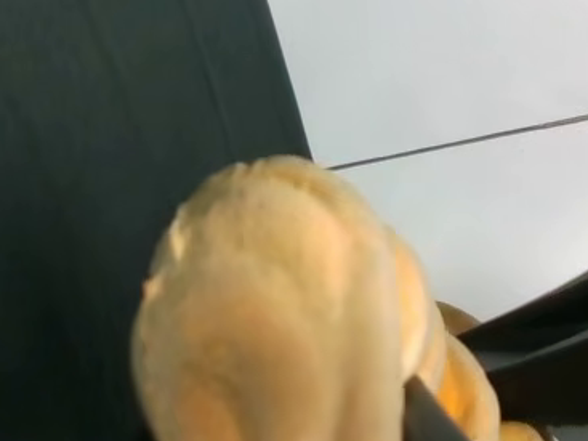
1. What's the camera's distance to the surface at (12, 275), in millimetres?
320 mm
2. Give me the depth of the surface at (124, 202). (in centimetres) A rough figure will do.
39 cm
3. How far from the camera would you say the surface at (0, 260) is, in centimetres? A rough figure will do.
32 cm
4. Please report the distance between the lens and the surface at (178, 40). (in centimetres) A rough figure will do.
45 cm
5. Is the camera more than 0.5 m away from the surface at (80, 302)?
no
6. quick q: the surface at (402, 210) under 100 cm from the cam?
yes
